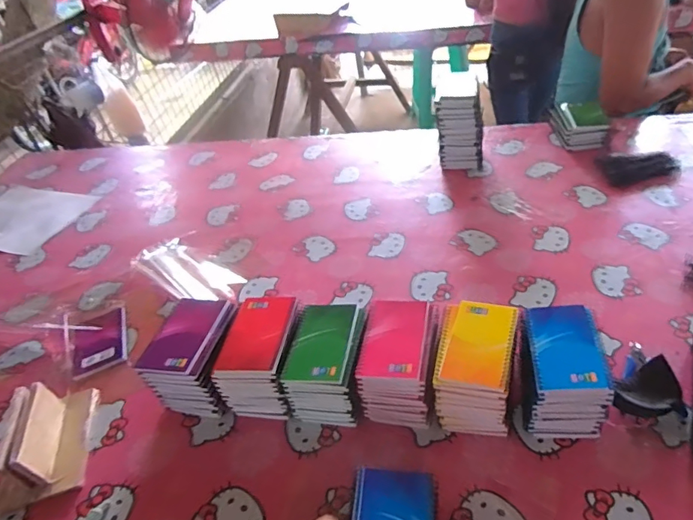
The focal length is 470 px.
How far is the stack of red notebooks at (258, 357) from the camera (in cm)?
68.7
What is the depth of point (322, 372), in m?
0.623
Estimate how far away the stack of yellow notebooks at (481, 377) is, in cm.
64.3
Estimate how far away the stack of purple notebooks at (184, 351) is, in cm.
70.4
